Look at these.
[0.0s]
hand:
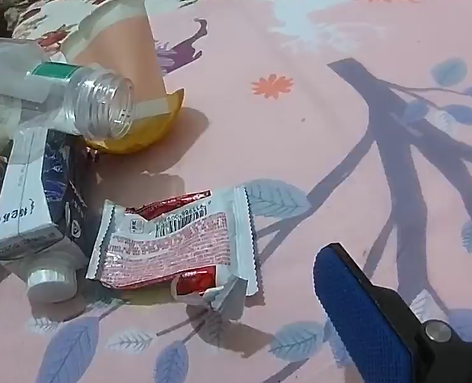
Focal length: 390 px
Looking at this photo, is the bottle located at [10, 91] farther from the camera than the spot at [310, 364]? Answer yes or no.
yes
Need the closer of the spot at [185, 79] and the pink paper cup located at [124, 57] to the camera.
pink paper cup located at [124, 57]
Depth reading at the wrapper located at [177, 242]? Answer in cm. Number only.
20.4
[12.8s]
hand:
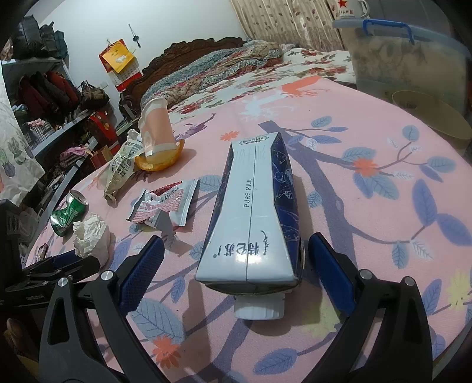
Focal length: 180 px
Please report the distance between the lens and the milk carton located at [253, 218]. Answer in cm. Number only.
8.5
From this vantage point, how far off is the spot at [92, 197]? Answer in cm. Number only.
33.7
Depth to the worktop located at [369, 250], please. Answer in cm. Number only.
9.4
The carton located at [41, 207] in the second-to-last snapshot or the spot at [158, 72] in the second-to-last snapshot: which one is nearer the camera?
carton located at [41, 207] in the second-to-last snapshot
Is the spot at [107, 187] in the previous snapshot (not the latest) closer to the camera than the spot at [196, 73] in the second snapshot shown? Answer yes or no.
yes
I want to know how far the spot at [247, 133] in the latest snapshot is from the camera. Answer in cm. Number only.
26.8
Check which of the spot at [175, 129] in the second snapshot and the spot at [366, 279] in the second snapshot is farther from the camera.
spot at [175, 129] in the second snapshot
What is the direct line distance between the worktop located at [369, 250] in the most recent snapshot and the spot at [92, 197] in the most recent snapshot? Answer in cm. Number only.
49.9
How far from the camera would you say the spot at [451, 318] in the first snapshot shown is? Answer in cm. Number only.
15.2
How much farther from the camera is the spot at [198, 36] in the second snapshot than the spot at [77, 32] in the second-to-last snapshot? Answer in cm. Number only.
144.0
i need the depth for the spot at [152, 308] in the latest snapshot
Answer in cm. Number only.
11.5
